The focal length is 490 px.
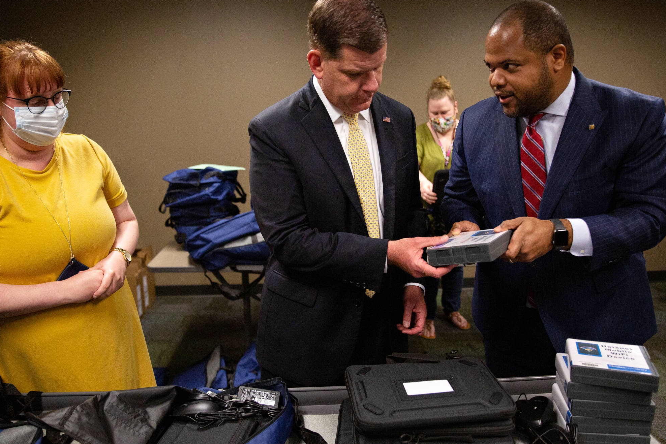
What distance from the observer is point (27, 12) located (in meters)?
4.02

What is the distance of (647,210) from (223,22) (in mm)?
3735

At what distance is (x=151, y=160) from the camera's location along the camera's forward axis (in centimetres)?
438

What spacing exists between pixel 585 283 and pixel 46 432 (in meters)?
1.41

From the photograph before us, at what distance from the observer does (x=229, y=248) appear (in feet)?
9.32

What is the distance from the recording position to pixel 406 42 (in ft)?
14.0

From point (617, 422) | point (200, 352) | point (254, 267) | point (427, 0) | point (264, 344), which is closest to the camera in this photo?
point (617, 422)

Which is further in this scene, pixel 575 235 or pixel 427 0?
pixel 427 0

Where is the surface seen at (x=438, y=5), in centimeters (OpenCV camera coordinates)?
(90, -185, 422)

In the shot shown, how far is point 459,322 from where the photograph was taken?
3.86 m

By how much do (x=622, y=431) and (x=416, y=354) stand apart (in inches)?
18.4

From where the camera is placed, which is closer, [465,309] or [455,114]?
[455,114]

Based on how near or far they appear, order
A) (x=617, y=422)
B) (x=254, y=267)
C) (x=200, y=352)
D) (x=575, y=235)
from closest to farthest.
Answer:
(x=617, y=422) → (x=575, y=235) → (x=254, y=267) → (x=200, y=352)

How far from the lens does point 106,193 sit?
1.67 m

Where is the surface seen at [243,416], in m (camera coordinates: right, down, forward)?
(-0.20, 0.44, 1.11)

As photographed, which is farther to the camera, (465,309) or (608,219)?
(465,309)

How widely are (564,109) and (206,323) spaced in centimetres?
336

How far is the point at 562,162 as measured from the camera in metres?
1.37

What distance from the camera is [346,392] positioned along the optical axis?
129 centimetres

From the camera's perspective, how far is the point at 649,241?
131 cm

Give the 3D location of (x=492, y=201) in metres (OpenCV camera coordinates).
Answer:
(0.48, -0.06, 1.49)

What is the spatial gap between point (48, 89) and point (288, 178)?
0.71 metres

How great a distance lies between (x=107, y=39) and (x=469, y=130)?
365 cm
